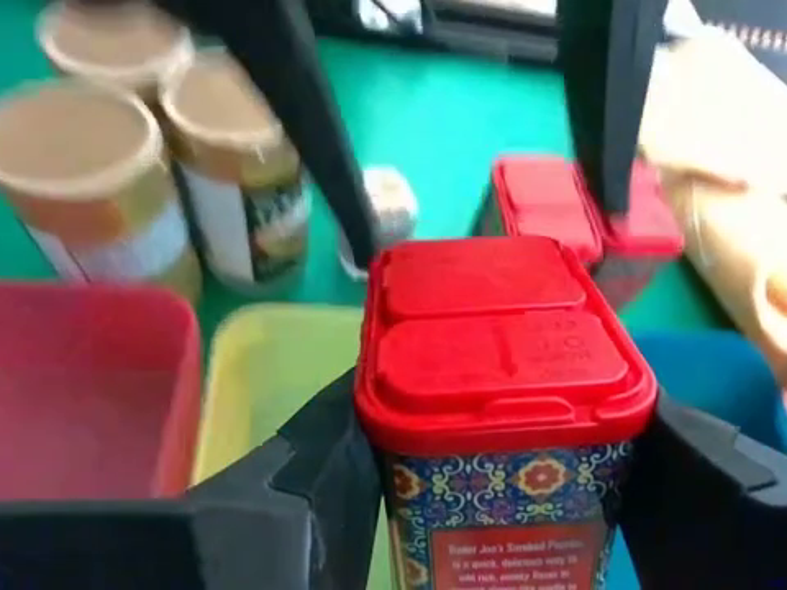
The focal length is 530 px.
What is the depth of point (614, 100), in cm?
11.2
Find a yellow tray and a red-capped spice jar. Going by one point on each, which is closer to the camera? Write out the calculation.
Yellow tray: at (286, 346), depth ≈ 22.3 cm
Red-capped spice jar: at (507, 387), depth ≈ 7.8 cm
Comparison: 7.8 < 22.3
Closer: red-capped spice jar
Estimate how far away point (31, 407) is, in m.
0.24
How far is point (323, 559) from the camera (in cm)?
7.0
